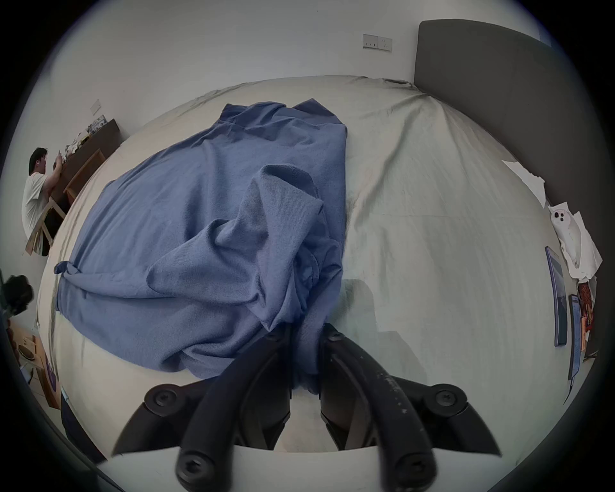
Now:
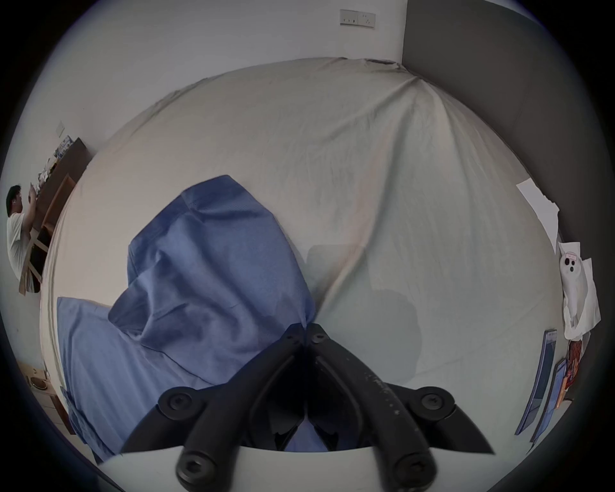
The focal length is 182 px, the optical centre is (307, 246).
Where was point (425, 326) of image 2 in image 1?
[439, 191]
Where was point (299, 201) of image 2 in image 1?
[352, 136]
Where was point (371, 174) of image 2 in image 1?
[392, 131]
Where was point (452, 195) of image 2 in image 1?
[444, 147]
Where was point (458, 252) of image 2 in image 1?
[451, 168]
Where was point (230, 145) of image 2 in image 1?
hidden
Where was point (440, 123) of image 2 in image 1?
[438, 119]
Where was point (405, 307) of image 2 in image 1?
[424, 179]
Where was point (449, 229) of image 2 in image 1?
[443, 158]
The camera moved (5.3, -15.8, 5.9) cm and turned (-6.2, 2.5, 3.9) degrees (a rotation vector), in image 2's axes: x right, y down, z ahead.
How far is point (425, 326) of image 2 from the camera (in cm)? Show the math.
Same point in image 1: (439, 191)
Lens distortion: too large to triangulate
Depth: about 11.4 cm
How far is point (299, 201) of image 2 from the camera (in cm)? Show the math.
Same point in image 1: (352, 136)
Lens distortion: too large to triangulate
Depth: about 16.7 cm
